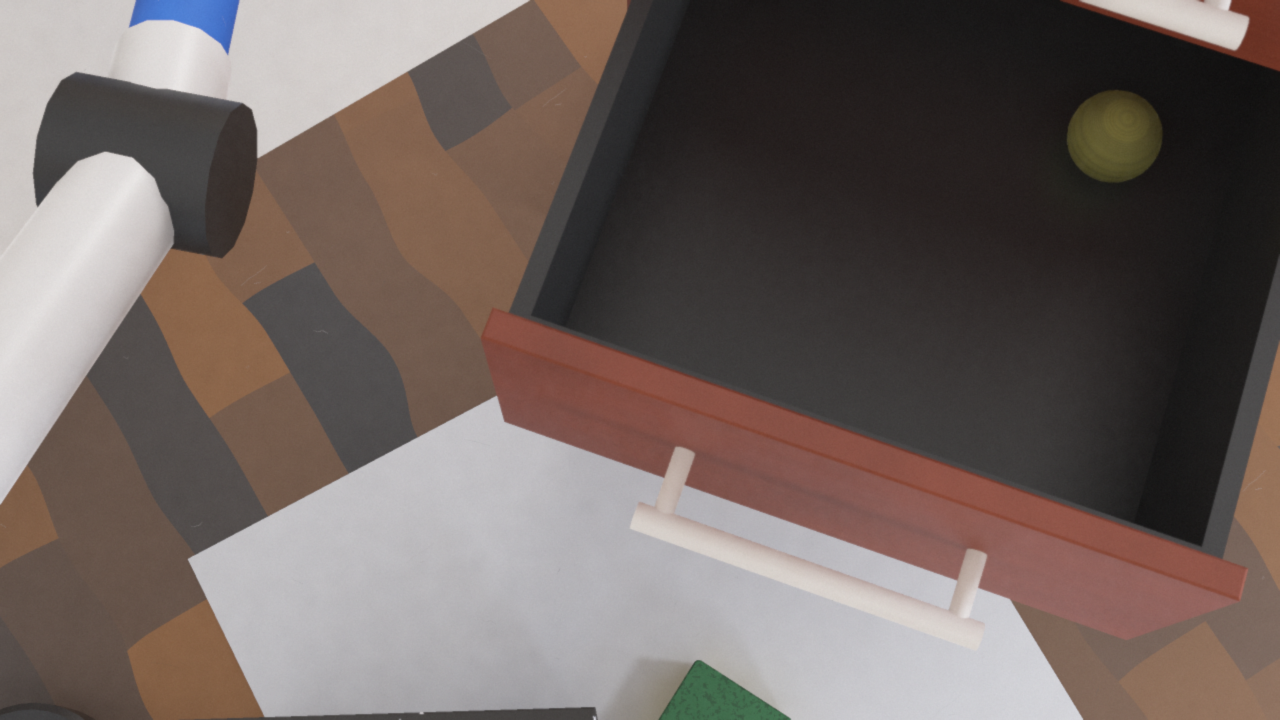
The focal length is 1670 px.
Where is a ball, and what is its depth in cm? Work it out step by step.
Location: (1114, 136)
Edges: (1081, 169), (1147, 103)
Size in pixels = √((1147 − 1081)² + (169 − 103)²) = 93 px
Physical size ≈ 3.9 cm
Distance = focal length × physical size ÷ size in pixels = 1670 × 3.9 ÷ 93 = 70.0 cm
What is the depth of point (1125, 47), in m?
0.757
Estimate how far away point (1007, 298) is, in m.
0.725
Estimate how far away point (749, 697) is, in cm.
94.8
